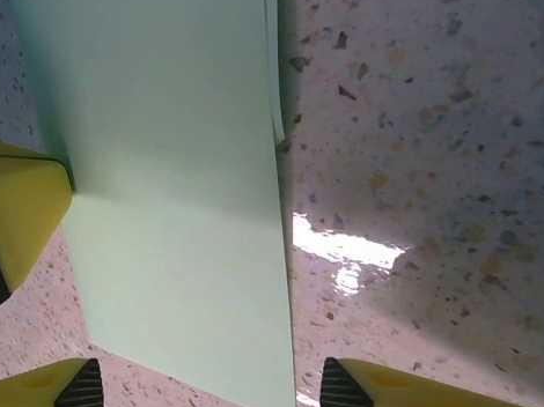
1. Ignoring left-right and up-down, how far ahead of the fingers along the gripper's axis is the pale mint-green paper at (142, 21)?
Approximately 5.8cm.
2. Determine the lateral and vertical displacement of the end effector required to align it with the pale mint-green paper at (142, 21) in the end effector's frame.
1.8cm to the left, 6.5cm up.
